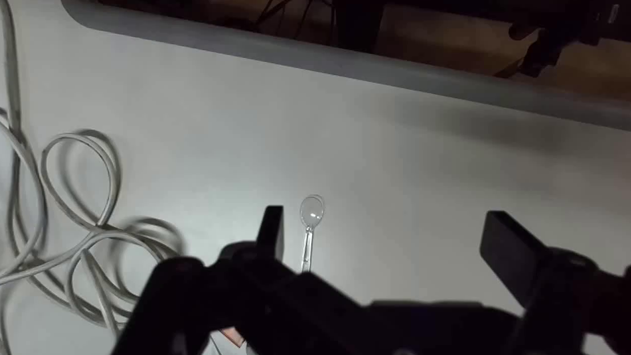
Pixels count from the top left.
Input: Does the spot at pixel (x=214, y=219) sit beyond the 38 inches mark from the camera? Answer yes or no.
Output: no
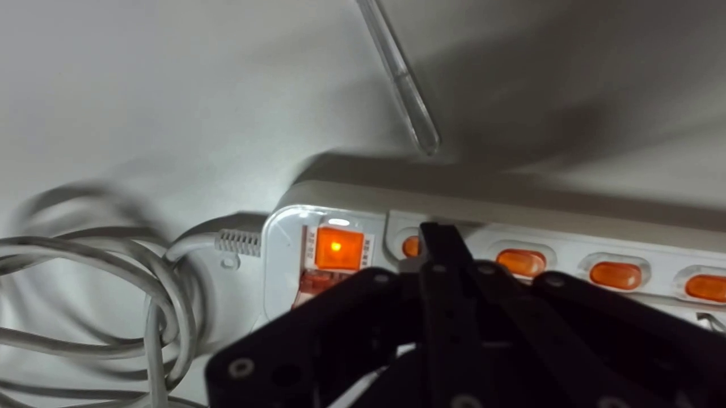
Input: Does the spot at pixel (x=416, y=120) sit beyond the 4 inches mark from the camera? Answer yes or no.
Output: yes
